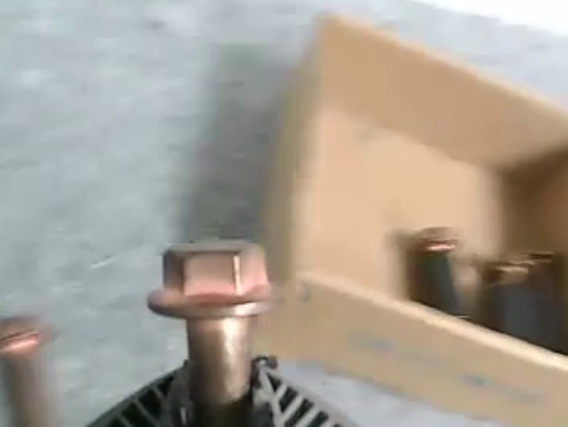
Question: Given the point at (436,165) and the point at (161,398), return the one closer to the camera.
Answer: The point at (161,398).

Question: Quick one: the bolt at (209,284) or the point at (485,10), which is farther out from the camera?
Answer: The point at (485,10).

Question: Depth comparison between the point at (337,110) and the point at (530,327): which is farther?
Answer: The point at (337,110).

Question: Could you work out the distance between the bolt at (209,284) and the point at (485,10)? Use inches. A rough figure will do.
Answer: 18 inches.

